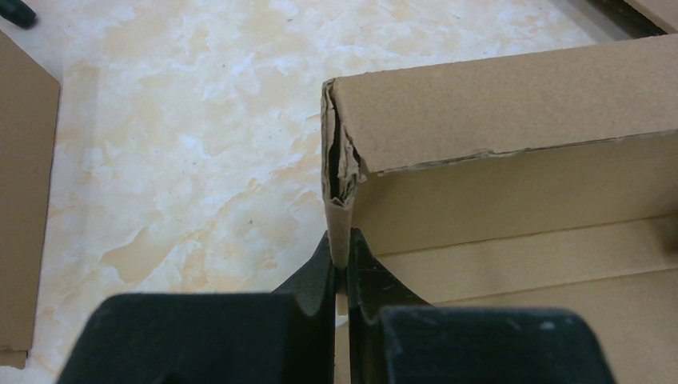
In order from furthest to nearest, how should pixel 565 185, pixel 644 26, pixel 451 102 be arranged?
pixel 644 26 > pixel 565 185 > pixel 451 102

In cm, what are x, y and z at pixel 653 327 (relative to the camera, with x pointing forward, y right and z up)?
(17.5, 15.9, -6.9)

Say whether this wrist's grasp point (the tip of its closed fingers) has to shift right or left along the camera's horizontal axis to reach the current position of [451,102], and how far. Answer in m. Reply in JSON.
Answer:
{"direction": "right", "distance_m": 0.029}

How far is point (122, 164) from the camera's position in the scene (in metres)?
0.224

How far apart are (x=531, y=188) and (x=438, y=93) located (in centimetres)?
7.7

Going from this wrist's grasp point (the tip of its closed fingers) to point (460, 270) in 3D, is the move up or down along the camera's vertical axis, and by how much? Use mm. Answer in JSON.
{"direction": "down", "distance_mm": 23}

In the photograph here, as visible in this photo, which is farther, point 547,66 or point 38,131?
point 38,131

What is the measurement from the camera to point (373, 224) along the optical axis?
0.515 ft

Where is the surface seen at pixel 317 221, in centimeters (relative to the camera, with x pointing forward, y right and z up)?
(20.7, -1.6, -1.7)

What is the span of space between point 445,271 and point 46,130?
268 mm

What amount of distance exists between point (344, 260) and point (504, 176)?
0.075 metres

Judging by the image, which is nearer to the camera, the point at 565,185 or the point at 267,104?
the point at 565,185

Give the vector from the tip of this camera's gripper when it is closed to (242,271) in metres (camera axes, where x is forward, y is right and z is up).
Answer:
(0.048, -0.058, -0.026)

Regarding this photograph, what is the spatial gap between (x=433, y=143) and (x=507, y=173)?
0.195 feet

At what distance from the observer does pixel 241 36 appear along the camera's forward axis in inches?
10.36

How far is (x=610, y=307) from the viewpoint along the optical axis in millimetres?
179

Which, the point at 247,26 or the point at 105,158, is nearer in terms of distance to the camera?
the point at 105,158

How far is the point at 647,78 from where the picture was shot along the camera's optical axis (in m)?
0.098

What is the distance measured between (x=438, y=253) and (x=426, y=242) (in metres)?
0.013

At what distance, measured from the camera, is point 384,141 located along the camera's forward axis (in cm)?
9.0

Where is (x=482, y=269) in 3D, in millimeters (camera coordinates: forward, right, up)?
(187, 75, -42)

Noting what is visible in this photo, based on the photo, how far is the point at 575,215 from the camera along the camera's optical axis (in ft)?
0.582

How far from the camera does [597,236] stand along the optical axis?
192 mm

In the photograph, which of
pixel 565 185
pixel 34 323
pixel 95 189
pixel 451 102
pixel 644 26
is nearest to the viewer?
pixel 451 102

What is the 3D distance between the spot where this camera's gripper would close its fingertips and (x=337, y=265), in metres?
0.045

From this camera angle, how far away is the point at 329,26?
0.871ft

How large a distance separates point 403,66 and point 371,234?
14.2cm
